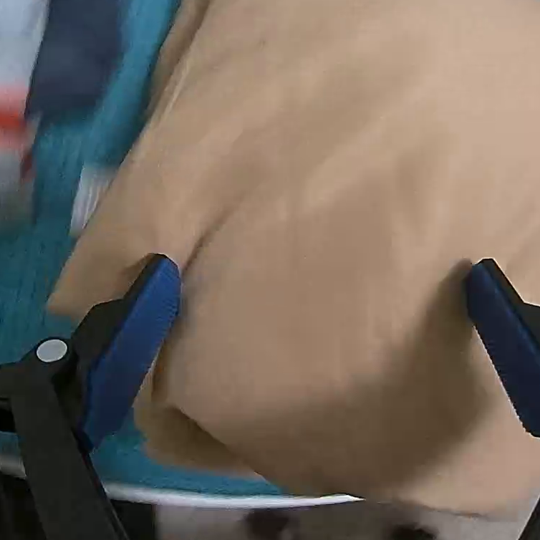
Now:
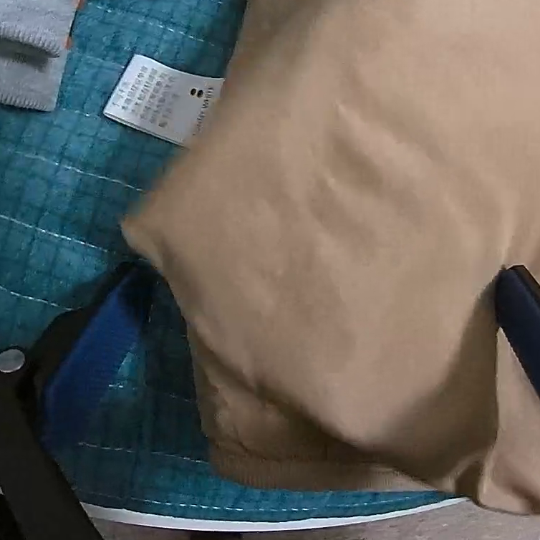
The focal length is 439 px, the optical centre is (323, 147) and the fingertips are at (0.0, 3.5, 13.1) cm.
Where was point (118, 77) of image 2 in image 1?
[75, 189]
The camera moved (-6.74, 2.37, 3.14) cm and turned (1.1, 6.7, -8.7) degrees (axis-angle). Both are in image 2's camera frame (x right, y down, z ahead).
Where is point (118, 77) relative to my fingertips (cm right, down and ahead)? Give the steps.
Match in image 1: (75, 189)
Lens distortion: too large to triangulate
Depth ≈ 12.0 cm
Right of the camera ≈ -6.1 cm
Down from the camera ≈ -2.1 cm
From the fingertips = (right, down, depth) - fingertips = (-6.1, -2.1, 12.0) - (0.0, 3.5, 13.1) = (-6.1, -5.6, -1.1) cm
Between the fingers? no
